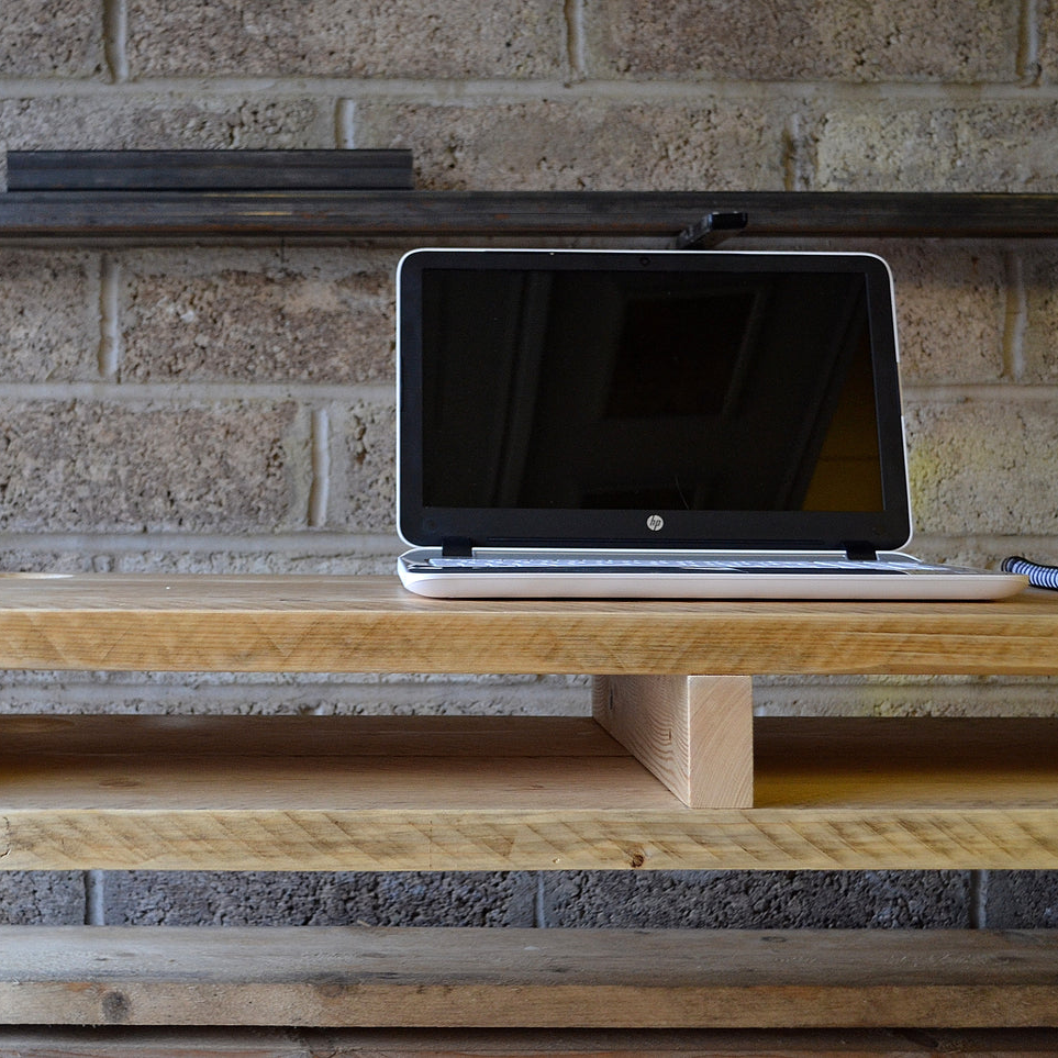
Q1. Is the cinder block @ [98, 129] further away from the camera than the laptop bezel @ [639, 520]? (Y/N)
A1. Y.

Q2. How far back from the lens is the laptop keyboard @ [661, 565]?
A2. 108 centimetres.

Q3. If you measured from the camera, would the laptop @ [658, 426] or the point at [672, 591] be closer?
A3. The point at [672, 591] sits closer.

